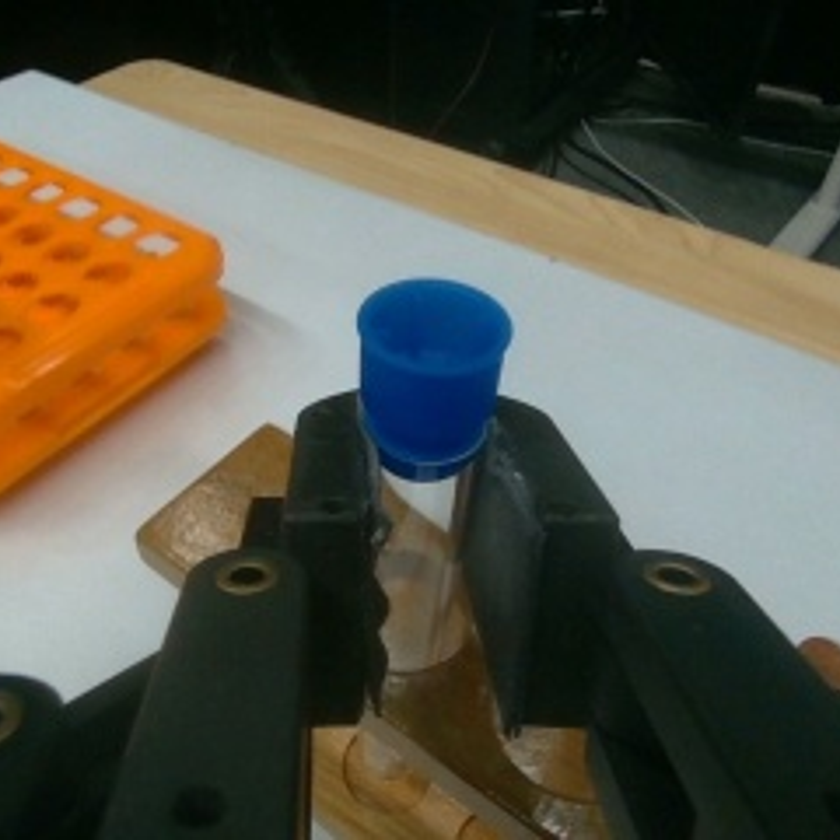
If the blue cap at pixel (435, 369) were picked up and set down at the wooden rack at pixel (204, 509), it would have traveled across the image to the left.
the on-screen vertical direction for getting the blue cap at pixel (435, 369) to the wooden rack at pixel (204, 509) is down
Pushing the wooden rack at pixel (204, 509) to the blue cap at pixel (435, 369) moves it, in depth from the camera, closer
